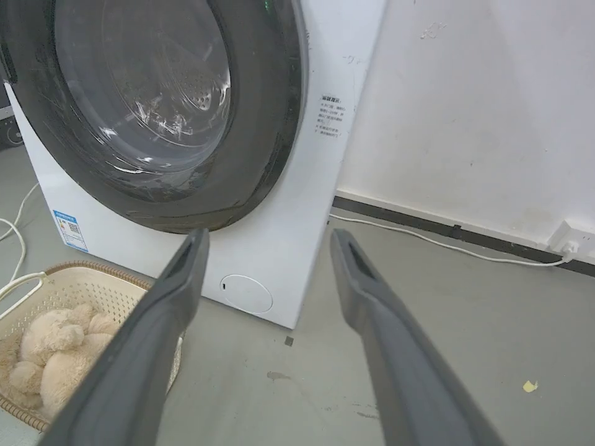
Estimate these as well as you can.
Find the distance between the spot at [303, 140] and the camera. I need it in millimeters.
Around 390 millimeters.
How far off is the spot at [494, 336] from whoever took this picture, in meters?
Around 0.739 meters.
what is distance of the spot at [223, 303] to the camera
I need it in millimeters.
Around 644 millimeters.
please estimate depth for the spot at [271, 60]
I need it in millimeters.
Around 316 millimeters.
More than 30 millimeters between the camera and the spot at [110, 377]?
Yes.
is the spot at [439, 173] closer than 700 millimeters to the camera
No.
